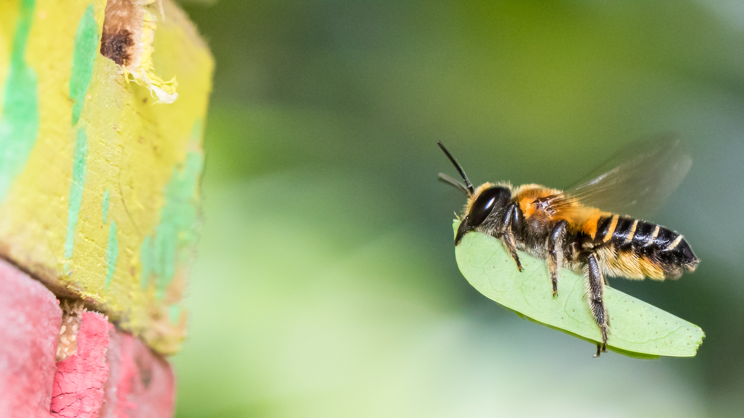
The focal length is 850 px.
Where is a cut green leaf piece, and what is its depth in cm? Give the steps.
Position in the image: (572, 303)
Endpoints: (456, 255), (695, 350)
Size in the image = sqrt((695 - 456)**2 + (350 - 255)**2) = 257 px
True size ~ 1.2 cm
Distance from the camera = focal length * true size / size in the image = 850 * 1.2 / 257 = 4.0 cm
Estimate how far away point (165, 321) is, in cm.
4.3
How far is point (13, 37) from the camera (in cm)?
3.0
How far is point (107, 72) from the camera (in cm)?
3.6
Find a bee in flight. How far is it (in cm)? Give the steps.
Position in the image: (590, 220)
Endpoints: (463, 220), (681, 235)
Size in the image = sqrt((681 - 463)**2 + (235 - 220)**2) = 219 px
True size ~ 1.3 cm
Distance from the camera = focal length * true size / size in the image = 850 * 1.3 / 219 = 5.0 cm
